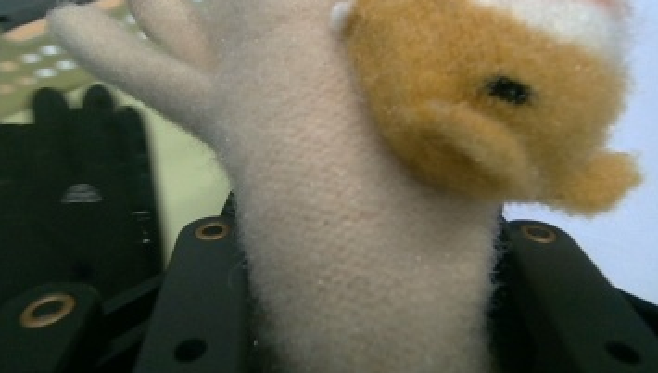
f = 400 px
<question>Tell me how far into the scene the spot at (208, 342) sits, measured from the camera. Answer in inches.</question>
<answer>approx. 2.2 inches</answer>
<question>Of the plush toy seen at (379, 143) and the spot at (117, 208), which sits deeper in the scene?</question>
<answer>the spot at (117, 208)</answer>
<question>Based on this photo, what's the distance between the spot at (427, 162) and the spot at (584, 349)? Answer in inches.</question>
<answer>approx. 1.3 inches</answer>
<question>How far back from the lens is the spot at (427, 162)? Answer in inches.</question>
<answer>approx. 2.4 inches</answer>
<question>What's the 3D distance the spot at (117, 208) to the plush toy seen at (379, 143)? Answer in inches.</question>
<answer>approx. 8.2 inches</answer>
